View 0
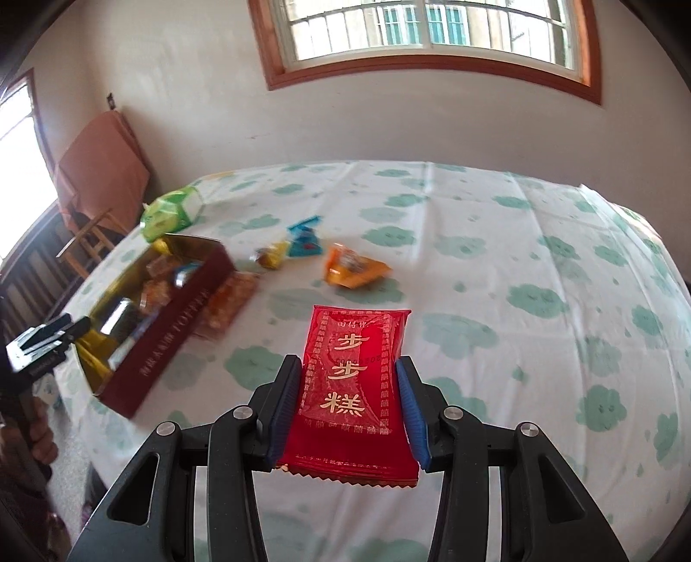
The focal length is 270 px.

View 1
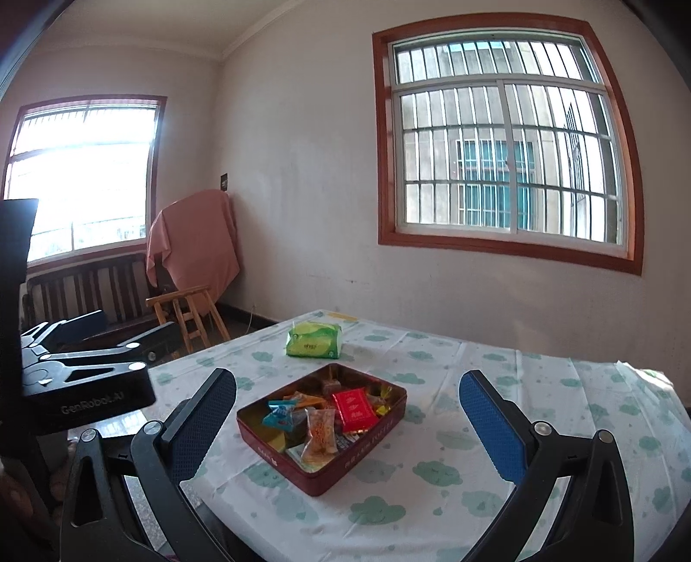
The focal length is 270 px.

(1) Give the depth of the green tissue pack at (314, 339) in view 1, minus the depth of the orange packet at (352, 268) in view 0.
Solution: 39.6 centimeters
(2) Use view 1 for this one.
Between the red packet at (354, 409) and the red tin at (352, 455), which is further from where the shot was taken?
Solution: the red packet
